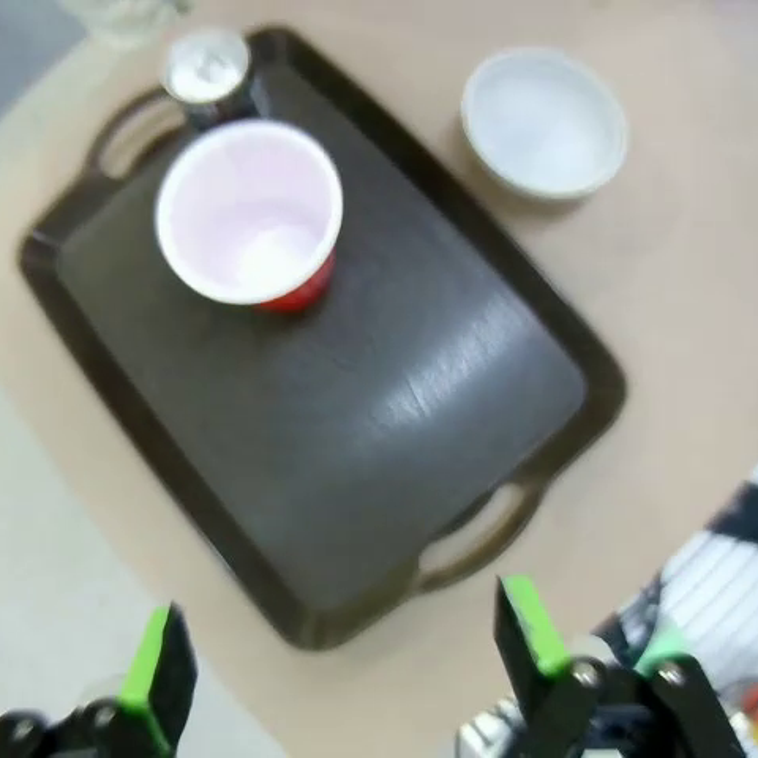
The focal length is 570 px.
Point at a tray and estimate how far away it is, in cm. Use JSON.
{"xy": [330, 438], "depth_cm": 37.6}
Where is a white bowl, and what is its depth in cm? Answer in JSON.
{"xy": [544, 122], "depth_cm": 35.4}
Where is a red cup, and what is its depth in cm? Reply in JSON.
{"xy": [250, 201], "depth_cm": 33.4}
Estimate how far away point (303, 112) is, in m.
0.384
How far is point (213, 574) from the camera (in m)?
0.382
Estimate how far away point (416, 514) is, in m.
0.371
